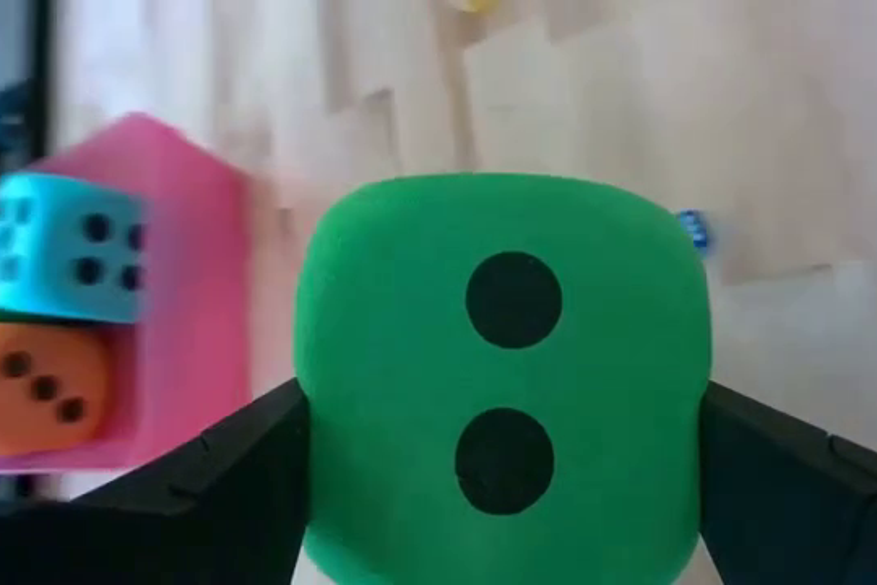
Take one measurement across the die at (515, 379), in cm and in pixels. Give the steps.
True size ≈ 7.1 cm
Opposite edges: (298, 379), (708, 379)
Size in pixels = 708 - 298 = 410 px
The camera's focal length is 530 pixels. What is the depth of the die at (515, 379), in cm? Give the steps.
Depth = focal length * true size / size in pixels = 530 * 7.1 / 410 = 9.2 cm
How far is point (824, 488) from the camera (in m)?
0.065
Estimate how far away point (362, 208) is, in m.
0.094
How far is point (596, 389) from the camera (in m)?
0.089
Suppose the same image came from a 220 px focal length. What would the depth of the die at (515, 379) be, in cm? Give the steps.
Depth = focal length * true size / size in pixels = 220 * 7.1 / 410 = 3.8 cm
